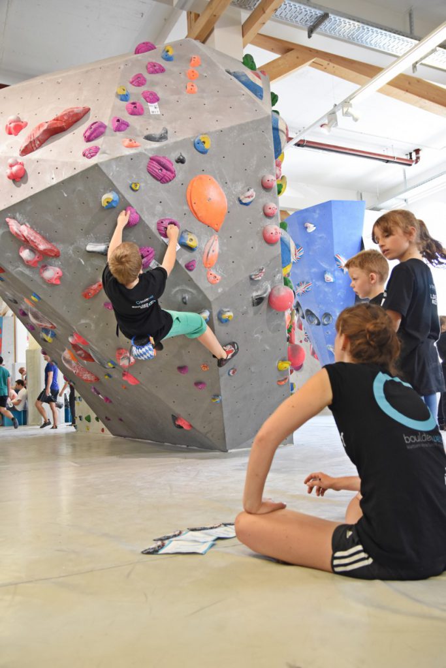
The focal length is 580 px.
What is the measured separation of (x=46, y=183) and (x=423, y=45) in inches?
141

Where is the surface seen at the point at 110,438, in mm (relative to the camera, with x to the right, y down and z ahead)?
(-1246, 1155, 6488)

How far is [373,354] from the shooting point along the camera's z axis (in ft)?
5.28

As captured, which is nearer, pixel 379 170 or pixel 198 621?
pixel 198 621

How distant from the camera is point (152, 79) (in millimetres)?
3846

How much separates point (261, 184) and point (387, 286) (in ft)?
6.60

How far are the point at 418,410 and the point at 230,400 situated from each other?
3.08 m

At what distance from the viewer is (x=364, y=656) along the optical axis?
3.65ft

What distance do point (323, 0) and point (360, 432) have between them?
490cm

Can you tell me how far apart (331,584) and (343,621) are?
24 centimetres

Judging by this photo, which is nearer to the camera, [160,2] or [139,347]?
[139,347]

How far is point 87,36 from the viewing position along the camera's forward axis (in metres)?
5.84

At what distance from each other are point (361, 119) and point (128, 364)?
237 inches

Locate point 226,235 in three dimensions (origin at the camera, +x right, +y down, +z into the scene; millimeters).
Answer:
(23, -687, 4086)

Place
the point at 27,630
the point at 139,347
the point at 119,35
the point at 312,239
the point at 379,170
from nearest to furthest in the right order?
the point at 27,630 → the point at 139,347 → the point at 119,35 → the point at 312,239 → the point at 379,170

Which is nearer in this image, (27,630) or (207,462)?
(27,630)

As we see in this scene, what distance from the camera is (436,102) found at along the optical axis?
6.45 m

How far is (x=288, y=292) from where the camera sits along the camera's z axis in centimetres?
448

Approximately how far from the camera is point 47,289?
4.09 metres

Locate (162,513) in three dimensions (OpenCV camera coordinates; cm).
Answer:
(-26, 77, 250)

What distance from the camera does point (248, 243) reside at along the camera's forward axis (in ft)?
13.8

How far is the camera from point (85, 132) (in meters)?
3.61

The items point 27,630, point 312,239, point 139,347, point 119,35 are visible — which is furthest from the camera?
point 312,239
